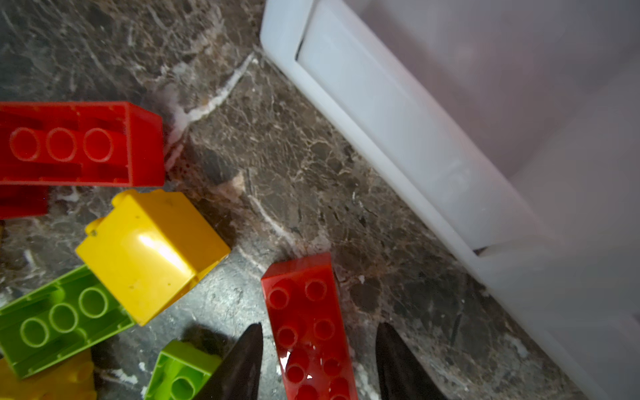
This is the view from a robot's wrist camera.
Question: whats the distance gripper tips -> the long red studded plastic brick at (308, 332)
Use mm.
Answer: Roughly 5 mm

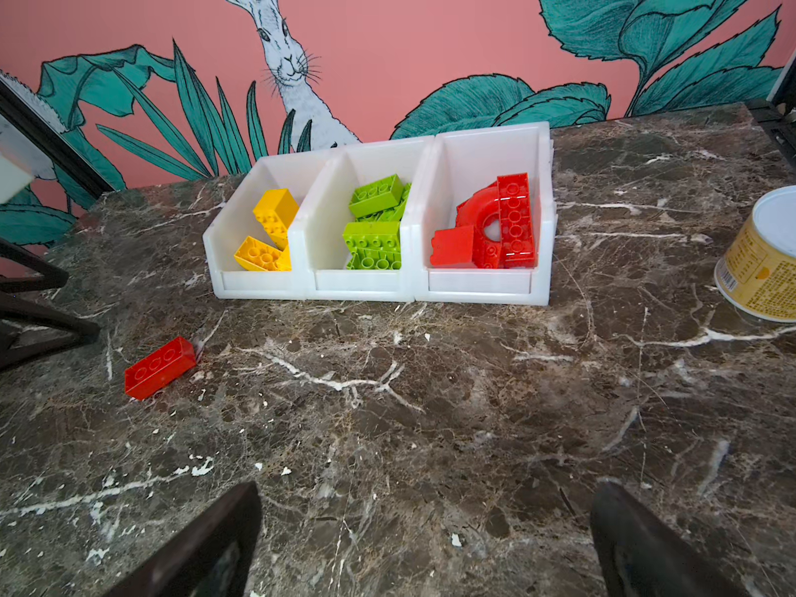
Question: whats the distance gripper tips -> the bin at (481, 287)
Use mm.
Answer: Roughly 222 mm

